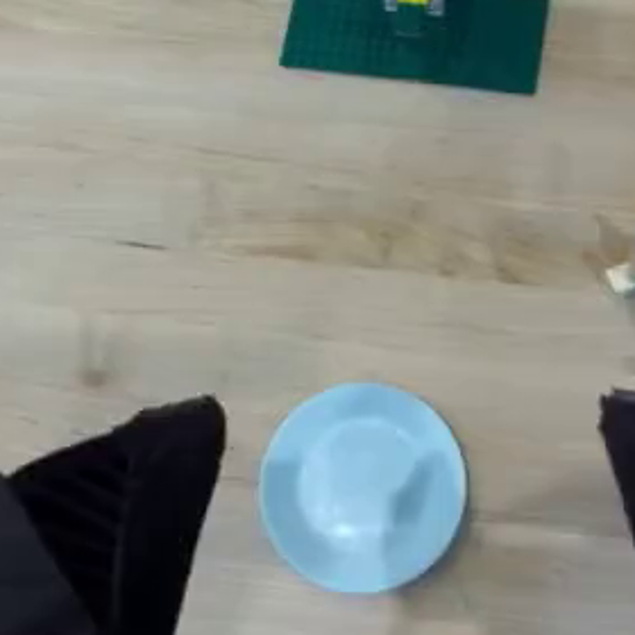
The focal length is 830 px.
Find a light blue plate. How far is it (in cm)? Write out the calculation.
Location: (361, 486)
Endpoints: (257, 488), (466, 488)
Size in pixels = 466 − 257 = 209 px
True size ≈ 11.6 cm
Distance = focal length × true size / size in pixels = 830 × 11.6 / 209 = 46.1 cm
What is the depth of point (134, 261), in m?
0.502
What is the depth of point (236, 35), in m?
0.527
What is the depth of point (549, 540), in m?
0.449
